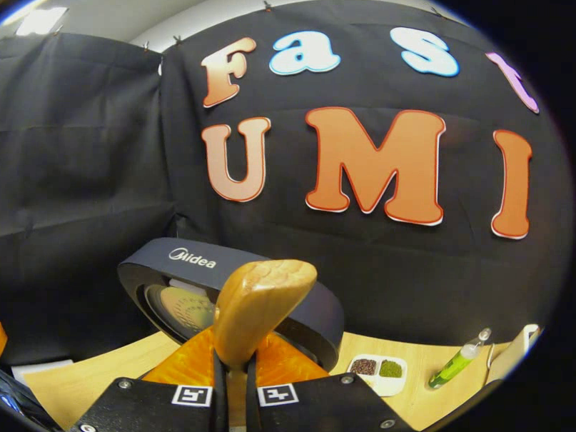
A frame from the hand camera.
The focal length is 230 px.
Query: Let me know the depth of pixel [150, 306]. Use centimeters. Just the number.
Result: 18.6
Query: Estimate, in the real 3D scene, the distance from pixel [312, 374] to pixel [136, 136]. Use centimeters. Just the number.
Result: 102.9
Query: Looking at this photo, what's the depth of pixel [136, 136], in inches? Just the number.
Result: 29.5
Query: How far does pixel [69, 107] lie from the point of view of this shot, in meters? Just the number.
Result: 0.464
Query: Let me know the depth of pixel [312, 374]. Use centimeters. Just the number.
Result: 8.2
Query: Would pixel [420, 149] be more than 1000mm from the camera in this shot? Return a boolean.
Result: false
